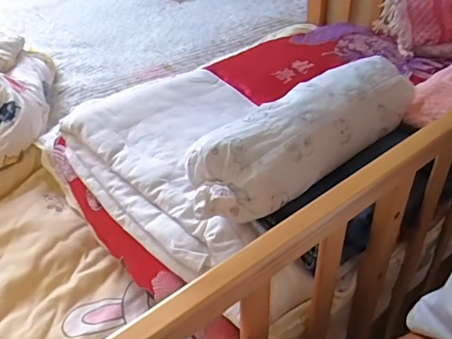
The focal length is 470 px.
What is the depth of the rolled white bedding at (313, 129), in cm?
57.9
